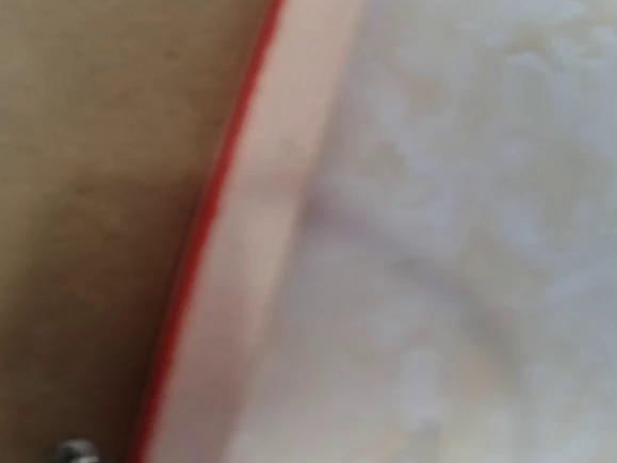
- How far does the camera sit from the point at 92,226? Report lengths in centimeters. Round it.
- 10 cm
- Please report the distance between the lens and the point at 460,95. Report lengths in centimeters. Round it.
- 14 cm
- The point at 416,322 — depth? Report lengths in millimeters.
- 142 mm
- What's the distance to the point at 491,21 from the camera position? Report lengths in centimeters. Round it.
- 15 cm
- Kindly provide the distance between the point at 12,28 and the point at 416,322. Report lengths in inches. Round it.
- 5 in
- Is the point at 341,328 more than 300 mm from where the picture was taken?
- Nope
